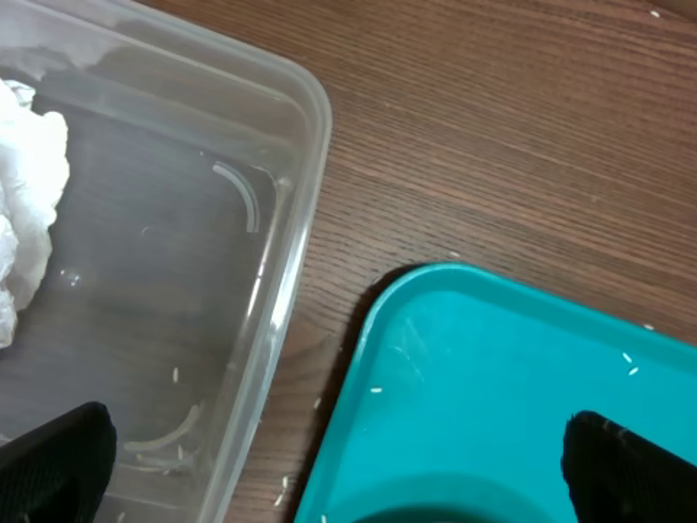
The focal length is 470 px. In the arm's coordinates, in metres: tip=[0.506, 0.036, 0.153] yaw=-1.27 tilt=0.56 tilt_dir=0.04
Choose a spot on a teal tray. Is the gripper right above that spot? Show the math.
Teal tray: at (487, 358)
Going straight down, the gripper lands at: (290, 351)
Offset right in the picture ~ 0.109 m
Offset up in the picture ~ -0.004 m
Picture right, in the arm's axes = (cos(yaw), sin(yaw)) = (cos(-1.27), sin(-1.27)) = (0.296, -0.955)
Picture up, in the arm's axes = (-sin(yaw), cos(yaw)) = (0.955, 0.296)
Move = offset right * picture right + offset up * picture up = 0.109 * (0.296, -0.955) + (-0.004) * (0.955, 0.296) = (0.028, -0.105) m
Goal = tip + move = (0.506, 0.036) + (0.028, -0.105) = (0.534, -0.069) m
Length of the move = sqrt(0.028**2 + (-0.105)**2) = 0.109 m
Lined up (within 0.02 m)? 0.109 >= 0.02, so no
